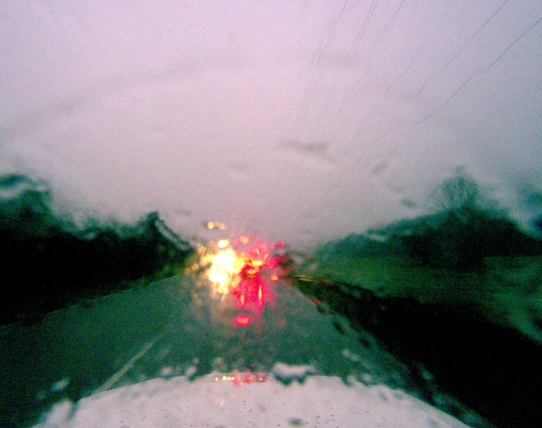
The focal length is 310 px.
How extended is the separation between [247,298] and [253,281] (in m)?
1.14

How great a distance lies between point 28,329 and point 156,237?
31.4m

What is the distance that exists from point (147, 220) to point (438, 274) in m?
35.0

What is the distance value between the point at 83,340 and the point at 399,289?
6.35 metres

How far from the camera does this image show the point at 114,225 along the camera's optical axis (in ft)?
82.0

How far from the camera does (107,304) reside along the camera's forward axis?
9474mm

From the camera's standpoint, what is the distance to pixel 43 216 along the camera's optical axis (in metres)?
10.3

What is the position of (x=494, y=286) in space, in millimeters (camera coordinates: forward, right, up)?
(4737, 3174, -1049)

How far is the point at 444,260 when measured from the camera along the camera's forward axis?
525 centimetres

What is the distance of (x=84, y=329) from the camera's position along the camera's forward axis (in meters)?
6.20

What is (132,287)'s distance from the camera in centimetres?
1509

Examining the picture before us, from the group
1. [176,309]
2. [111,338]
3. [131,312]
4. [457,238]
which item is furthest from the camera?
[176,309]

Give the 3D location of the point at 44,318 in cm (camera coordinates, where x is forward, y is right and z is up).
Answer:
(774, -622, -278)

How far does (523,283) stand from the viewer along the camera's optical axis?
429 cm

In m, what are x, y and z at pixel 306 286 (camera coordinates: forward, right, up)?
(14.65, 1.61, -3.41)

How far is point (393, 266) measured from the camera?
21.5 feet

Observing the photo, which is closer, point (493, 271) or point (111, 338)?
point (493, 271)

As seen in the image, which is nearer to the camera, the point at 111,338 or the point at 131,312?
the point at 111,338

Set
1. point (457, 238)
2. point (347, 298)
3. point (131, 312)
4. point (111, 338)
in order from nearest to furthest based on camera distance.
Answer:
point (457, 238) → point (111, 338) → point (131, 312) → point (347, 298)

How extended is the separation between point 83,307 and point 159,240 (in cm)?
2982

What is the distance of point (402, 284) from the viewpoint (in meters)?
6.51

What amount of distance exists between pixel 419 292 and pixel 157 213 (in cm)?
3430

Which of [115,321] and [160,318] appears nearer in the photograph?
[115,321]
